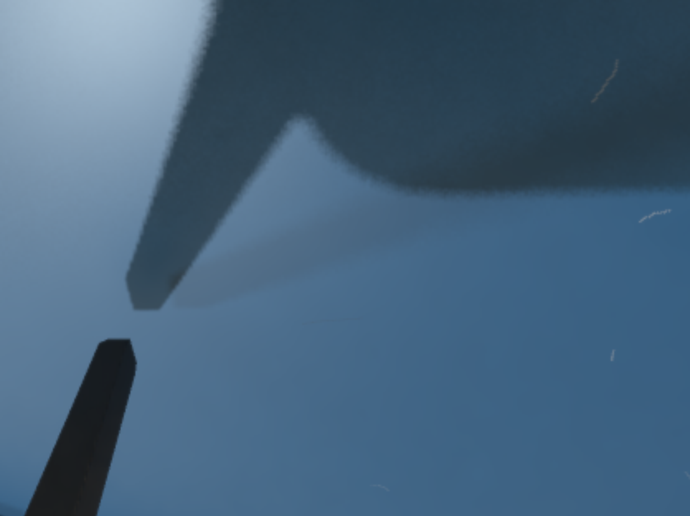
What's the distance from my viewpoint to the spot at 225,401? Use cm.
The distance from the camera to the spot at 225,401 is 15.7 cm.
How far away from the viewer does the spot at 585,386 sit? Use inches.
Measured from the camera, the spot at 585,386 is 6.0 in away.
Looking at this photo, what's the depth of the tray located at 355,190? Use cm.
Relative to the camera, the tray located at 355,190 sits at a depth of 12.2 cm.
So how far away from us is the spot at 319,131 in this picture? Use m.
The estimated depth of the spot at 319,131 from the camera is 0.115 m.
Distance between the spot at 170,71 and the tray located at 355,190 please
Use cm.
distance from the spot at 170,71 to the tray located at 355,190 is roughly 3.1 cm
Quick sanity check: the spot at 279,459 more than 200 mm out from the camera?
No
